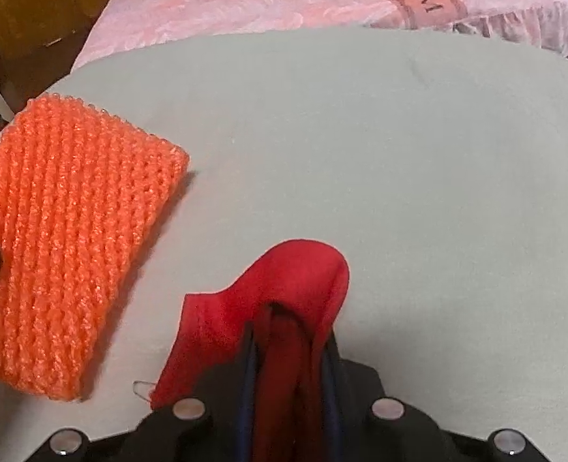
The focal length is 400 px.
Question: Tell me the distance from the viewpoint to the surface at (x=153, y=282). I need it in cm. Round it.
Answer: 18

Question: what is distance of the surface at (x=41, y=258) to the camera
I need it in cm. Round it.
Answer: 15

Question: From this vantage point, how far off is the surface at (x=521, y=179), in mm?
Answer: 188

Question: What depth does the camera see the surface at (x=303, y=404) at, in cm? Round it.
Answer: 10

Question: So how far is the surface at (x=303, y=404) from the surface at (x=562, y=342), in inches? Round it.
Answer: 4

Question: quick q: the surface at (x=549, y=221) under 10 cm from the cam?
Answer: No.

